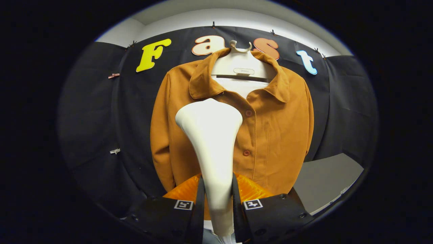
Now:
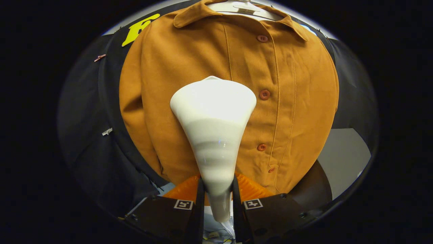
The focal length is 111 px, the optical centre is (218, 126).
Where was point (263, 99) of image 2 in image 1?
[244, 154]
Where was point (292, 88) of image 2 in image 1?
[266, 146]
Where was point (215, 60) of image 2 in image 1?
hidden
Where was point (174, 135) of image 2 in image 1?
[189, 171]
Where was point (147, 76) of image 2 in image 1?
[174, 133]
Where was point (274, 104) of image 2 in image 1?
[251, 157]
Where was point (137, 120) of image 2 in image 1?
[164, 159]
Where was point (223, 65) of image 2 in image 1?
hidden
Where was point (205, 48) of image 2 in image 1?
hidden
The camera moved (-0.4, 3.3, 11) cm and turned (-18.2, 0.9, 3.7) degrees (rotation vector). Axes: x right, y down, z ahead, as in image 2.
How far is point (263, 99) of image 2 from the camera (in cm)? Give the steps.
In image 1: (244, 154)
Lens distortion: too large to triangulate
Depth: about 13.8 cm
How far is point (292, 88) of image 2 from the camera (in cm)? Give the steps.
In image 1: (266, 146)
Lens distortion: too large to triangulate
Depth: about 12.5 cm
